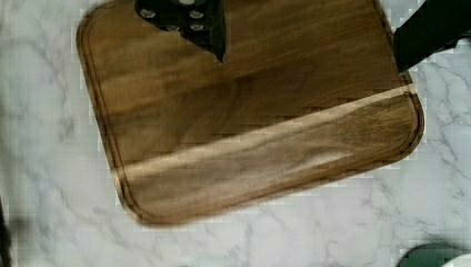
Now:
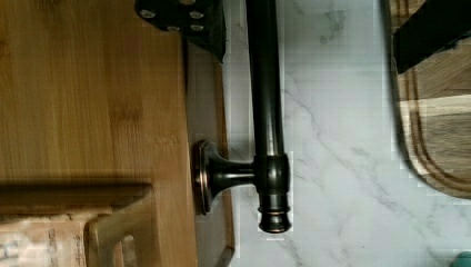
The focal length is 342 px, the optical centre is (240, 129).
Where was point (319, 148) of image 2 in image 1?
[70, 218]
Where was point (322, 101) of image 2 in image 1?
[67, 183]
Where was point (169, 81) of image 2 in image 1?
out of view
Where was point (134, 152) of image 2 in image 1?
out of view
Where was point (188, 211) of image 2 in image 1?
out of view
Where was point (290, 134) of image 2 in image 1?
[47, 211]
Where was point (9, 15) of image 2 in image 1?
out of view
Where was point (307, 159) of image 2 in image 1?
[62, 228]
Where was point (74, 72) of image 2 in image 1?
out of view
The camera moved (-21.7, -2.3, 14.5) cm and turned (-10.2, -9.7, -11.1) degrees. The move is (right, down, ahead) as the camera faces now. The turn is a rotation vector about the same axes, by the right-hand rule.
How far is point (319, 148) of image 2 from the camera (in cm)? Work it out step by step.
Same point in image 1: (70, 218)
Lens distortion: small
Without the rotation = (70, 218) rotated by (10.2, 9.7, 11.1) degrees = (133, 126)
Parallax in x = 133 - 319 = -186 px
Pixels from centre = 133 - 240 = -107 px
Depth = (focal length * move right - pixels from centre * move ahead) / parallax = (342 * (-21.7) - (-107) * 14.5) / (-186) = (-7421.4 - (-1551.5)) / (-186) = -5869.9 / (-186) = 31.6 cm
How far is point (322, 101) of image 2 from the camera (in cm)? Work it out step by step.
Same point in image 1: (67, 183)
Lens distortion: small
Without the rotation = (67, 183) rotated by (10.2, 9.7, 11.1) degrees = (134, 94)
Parallax in x = 134 - 322 = -188 px
Pixels from centre = 134 - 240 = -106 px
Depth = (focal length * move right - pixels from centre * move ahead) / parallax = (342 * (-21.7) - (-106) * 14.5) / (-188) = (-7421.4 - (-1537)) / (-188) = -5884.4 / (-188) = 31.3 cm
